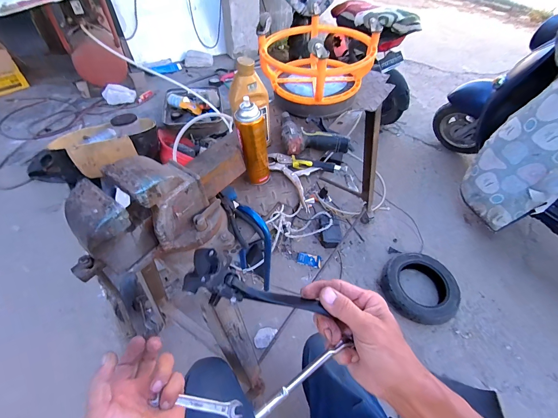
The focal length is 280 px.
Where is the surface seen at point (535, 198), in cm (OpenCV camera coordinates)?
(107.5, -4.5, 115.4)

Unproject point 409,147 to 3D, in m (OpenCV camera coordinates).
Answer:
(0.854, -0.404, 1.799)

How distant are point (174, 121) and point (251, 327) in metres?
0.977

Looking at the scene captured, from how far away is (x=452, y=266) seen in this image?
1.251 metres

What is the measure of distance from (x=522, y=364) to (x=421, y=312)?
39.8 cm

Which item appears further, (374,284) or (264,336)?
(374,284)

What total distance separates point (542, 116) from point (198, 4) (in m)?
1.794

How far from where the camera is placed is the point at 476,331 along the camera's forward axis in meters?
1.121

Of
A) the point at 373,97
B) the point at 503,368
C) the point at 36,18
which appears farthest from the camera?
the point at 36,18

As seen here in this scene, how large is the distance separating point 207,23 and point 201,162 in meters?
1.562

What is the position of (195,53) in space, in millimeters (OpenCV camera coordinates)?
(-503, -934, 1653)

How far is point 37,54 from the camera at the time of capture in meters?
1.560

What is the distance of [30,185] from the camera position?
1.047 meters

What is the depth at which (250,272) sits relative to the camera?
1.242 meters

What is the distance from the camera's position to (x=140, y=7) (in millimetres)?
1527

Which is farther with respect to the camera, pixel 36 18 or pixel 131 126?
pixel 36 18

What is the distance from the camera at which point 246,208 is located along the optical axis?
1.957ft

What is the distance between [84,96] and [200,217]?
131.6 centimetres

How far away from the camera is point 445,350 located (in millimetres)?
1067

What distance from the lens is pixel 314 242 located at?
134.3 cm

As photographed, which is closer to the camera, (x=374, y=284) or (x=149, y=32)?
(x=374, y=284)

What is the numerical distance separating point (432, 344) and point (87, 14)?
1953 millimetres

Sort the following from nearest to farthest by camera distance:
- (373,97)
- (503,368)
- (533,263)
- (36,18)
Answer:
(373,97) → (503,368) → (533,263) → (36,18)
